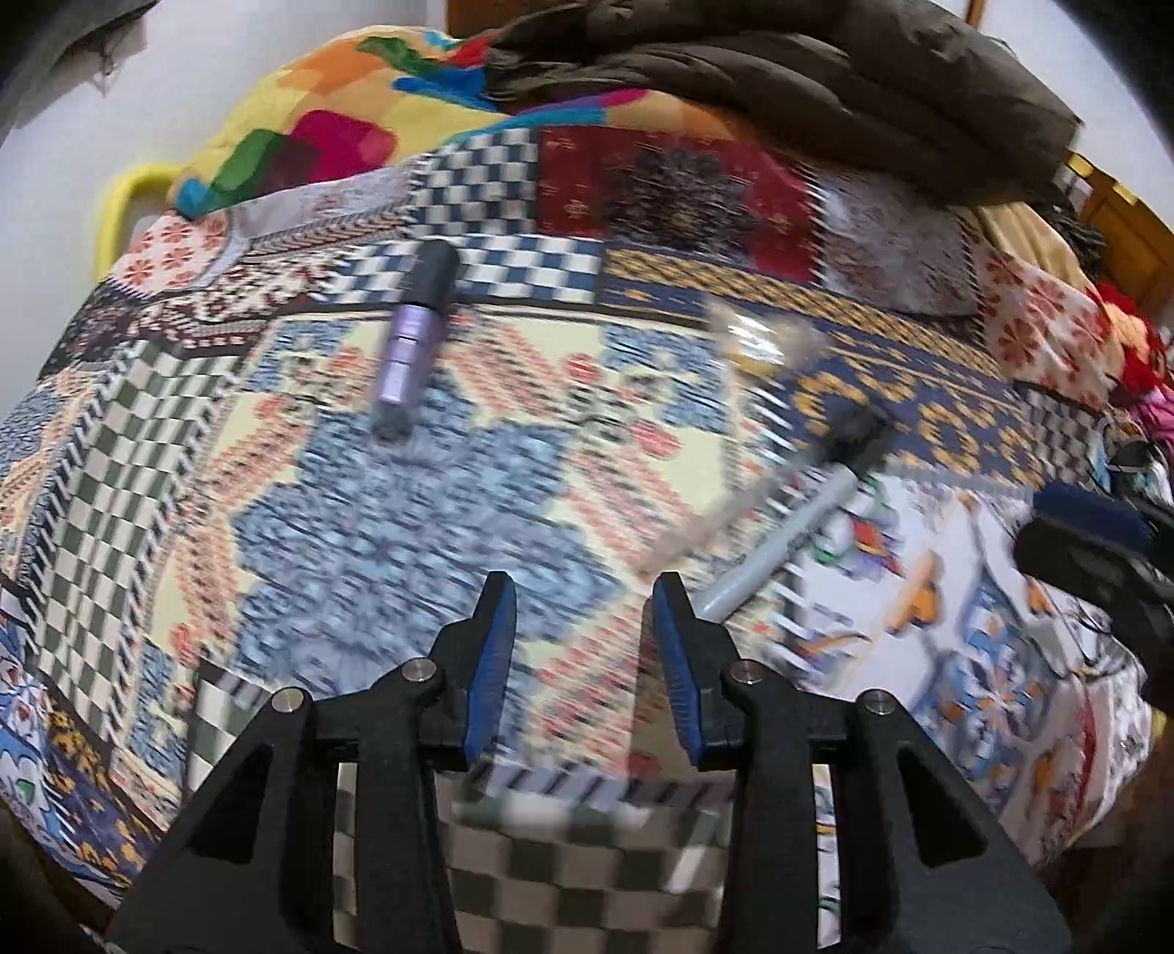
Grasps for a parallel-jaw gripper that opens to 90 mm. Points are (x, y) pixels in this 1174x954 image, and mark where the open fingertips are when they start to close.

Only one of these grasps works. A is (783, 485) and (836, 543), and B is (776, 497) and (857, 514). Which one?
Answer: A

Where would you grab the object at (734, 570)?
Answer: [[773, 469], [853, 553]]

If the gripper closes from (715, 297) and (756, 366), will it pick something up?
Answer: Yes

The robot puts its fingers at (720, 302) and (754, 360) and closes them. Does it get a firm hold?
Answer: Yes

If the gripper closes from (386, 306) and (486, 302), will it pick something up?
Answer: Yes

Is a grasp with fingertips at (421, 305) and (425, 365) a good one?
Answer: No

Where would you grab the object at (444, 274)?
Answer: [[379, 338], [471, 336]]

